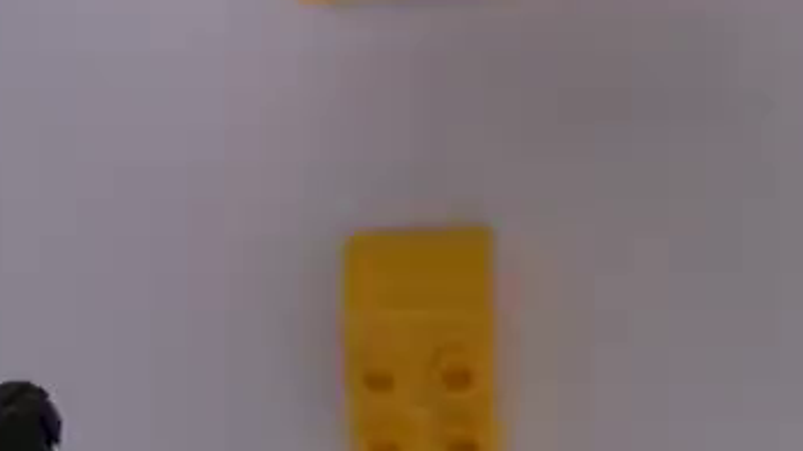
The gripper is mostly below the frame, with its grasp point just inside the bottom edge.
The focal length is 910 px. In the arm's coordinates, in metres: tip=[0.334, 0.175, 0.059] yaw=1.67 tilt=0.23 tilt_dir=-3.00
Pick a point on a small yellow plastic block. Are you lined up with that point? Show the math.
Small yellow plastic block: pixel (420, 331)
Going straight down, the gripper lands at: (498, 163)
Offset right in the picture ≈ -0.015 m
Offset up in the picture ≈ -0.025 m
Picture right, in the arm's axes = (cos(yaw), sin(yaw)) = (cos(1.67), sin(1.67)) = (-0.099, 0.995)
Picture up, in the arm's axes = (-sin(yaw), cos(yaw)) = (-0.995, -0.099)
Move = offset right × picture right + offset up × picture up = -0.015 × (-0.099, 0.995) + (-0.025) × (-0.995, -0.099) = (0.026, -0.012) m
Goal = tip + move = (0.334, 0.175) + (0.026, -0.012) = (0.360, 0.163) m
Distance to move = √(0.026² + (-0.012)²) = 0.029 m
Lined up (within 0.02 m)? 0.029 ≥ 0.02, so no
